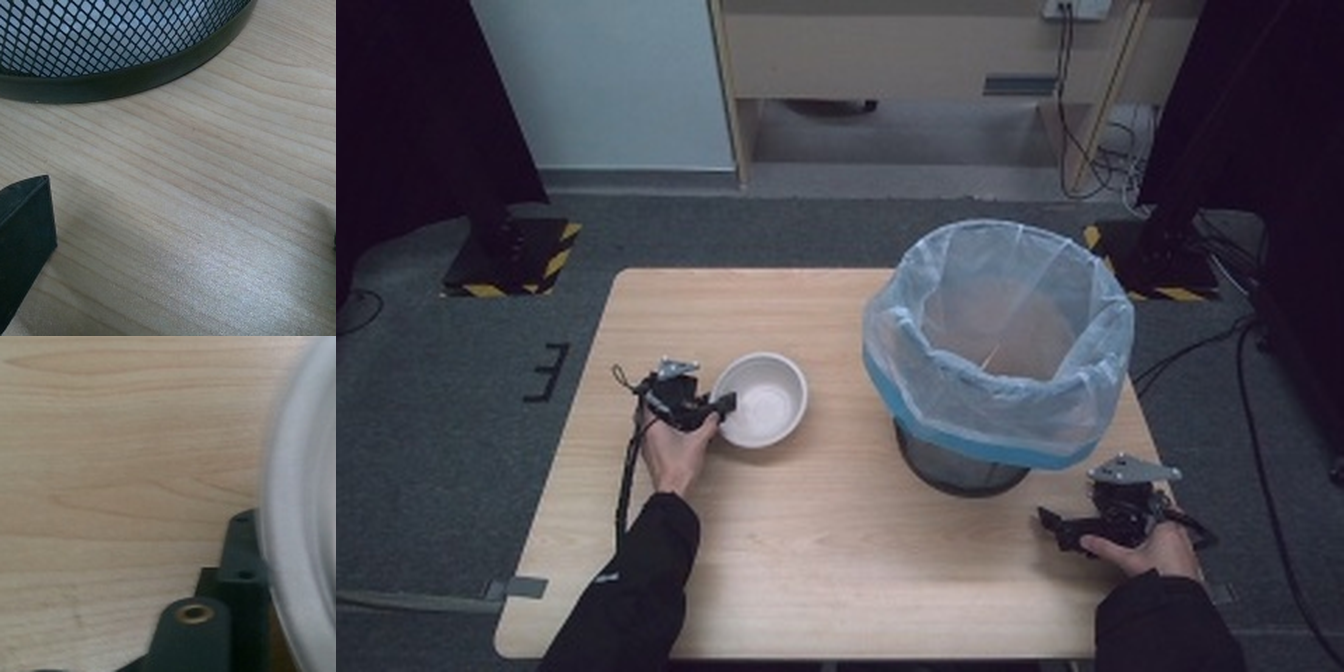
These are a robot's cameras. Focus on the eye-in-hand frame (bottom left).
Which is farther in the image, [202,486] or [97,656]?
[202,486]

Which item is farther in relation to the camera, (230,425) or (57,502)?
(230,425)

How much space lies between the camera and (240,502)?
13.0 cm

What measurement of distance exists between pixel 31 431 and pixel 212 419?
54 millimetres

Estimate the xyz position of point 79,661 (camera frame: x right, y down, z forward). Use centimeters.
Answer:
(-1.9, 3.5, 10.3)

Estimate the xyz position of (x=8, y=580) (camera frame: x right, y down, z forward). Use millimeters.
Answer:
(-36, 18, 113)

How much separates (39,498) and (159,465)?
0.111ft

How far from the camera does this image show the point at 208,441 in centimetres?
14.1

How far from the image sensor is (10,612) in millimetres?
108

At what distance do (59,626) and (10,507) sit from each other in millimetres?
35

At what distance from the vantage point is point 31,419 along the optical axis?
0.141 meters

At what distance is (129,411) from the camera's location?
5.74 inches

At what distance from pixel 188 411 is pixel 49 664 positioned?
3.41 inches

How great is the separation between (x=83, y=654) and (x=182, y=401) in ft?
0.283

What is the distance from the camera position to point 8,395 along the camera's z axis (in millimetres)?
145

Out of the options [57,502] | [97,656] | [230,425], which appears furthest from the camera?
[230,425]

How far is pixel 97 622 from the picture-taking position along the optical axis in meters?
0.108

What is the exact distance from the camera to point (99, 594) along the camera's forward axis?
0.366 ft

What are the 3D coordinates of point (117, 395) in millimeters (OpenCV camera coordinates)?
(-15, -35, 149)

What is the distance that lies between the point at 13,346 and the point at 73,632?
99 mm

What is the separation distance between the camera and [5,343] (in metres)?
0.158

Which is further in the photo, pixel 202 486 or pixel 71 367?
pixel 71 367

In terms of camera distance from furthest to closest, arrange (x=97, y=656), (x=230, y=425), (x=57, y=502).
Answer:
(x=230, y=425), (x=57, y=502), (x=97, y=656)
